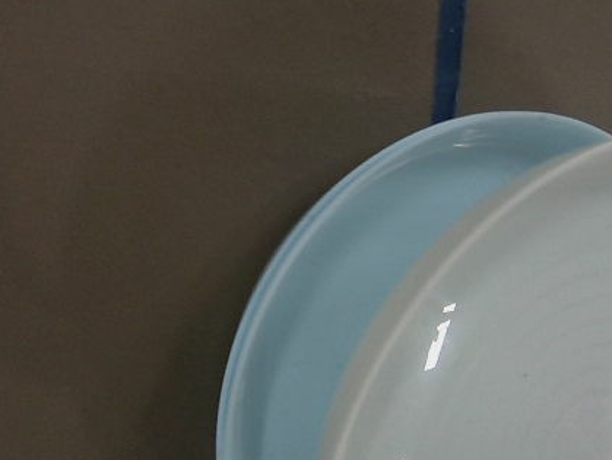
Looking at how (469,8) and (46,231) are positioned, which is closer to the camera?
(46,231)

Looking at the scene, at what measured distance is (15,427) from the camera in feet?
0.661

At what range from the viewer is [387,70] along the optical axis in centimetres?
23.4

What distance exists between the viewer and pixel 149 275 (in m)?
0.211

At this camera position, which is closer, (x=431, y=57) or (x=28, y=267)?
(x=28, y=267)

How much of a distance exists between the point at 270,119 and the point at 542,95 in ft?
0.360

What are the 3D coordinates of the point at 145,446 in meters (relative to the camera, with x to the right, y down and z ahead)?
(-0.052, 0.069, 0.220)

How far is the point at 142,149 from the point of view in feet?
0.669

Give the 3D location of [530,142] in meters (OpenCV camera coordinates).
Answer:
(0.076, -0.030, 0.238)

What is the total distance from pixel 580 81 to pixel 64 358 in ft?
0.696

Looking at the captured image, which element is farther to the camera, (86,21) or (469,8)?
(469,8)

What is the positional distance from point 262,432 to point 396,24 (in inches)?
5.63

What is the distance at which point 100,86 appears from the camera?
0.642 ft

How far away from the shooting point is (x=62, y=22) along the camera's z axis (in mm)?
189

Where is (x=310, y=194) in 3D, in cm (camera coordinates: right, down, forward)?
(0.1, -1.2, 22.9)

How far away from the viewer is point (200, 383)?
22.4 centimetres

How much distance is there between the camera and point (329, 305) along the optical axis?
0.231 metres

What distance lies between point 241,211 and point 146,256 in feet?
0.110

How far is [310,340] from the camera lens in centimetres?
23.0

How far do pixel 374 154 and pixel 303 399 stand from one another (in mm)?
86

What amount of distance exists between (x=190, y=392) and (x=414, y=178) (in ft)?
0.333
